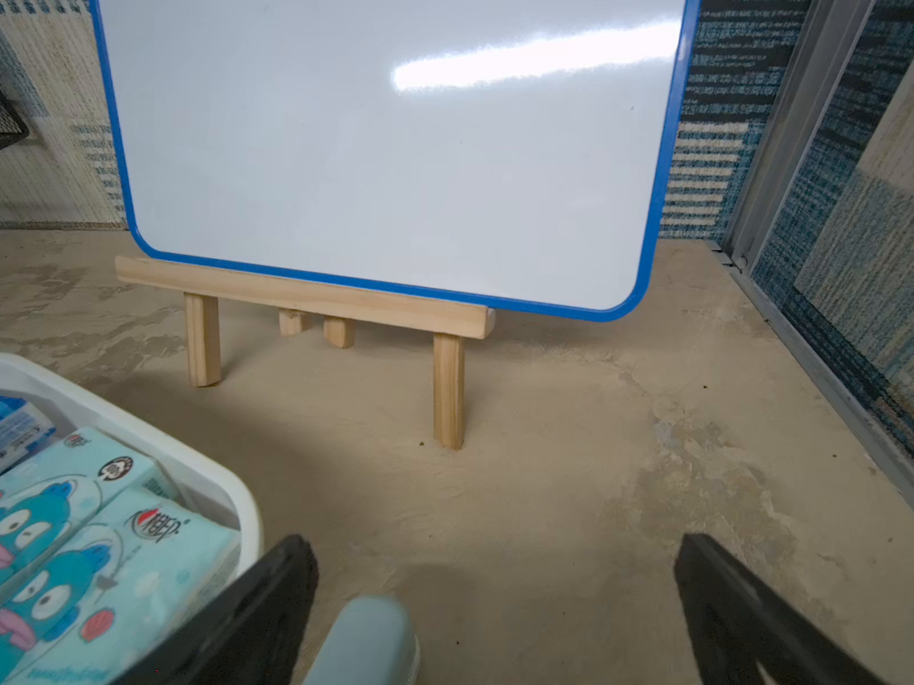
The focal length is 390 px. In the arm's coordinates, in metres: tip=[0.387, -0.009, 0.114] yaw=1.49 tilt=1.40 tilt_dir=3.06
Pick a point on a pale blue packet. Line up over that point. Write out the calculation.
Pale blue packet: at (54, 476)
Spot straight below the gripper: below the picture
Error right in the picture: about -0.186 m
Error up in the picture: about 0.049 m
Picture right, in the arm's axes = (cos(yaw), sin(yaw)) = (cos(1.49), sin(1.49)) = (0.081, 0.997)
Picture up, in the arm's axes = (-sin(yaw), cos(yaw)) = (-0.997, 0.081)
Move = error right * picture right + error up * picture up = -0.186 * (0.081, 0.997) + 0.049 * (-0.997, 0.081) = (-0.064, -0.181) m
Goal = tip + move = (0.387, -0.009) + (-0.064, -0.181) = (0.323, -0.190) m
Distance to move = sqrt((-0.064)^2 + (-0.181)^2) = 0.192 m
Already lined up (within 0.02 m)? 0.192 >= 0.02, so no
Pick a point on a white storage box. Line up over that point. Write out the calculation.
White storage box: at (214, 491)
Spot straight below the gripper: below the picture
Error right in the picture: about -0.112 m
Error up in the picture: about 0.042 m
Picture right, in the arm's axes = (cos(yaw), sin(yaw)) = (cos(1.49), sin(1.49)) = (0.081, 0.997)
Picture up, in the arm's axes = (-sin(yaw), cos(yaw)) = (-0.997, 0.081)
Move = error right * picture right + error up * picture up = -0.112 * (0.081, 0.997) + 0.042 * (-0.997, 0.081) = (-0.051, -0.108) m
Goal = tip + move = (0.387, -0.009) + (-0.051, -0.108) = (0.336, -0.117) m
Distance to move = sqrt((-0.051)^2 + (-0.108)^2) = 0.119 m
Already lined up (within 0.02 m)? 0.119 >= 0.02, so no
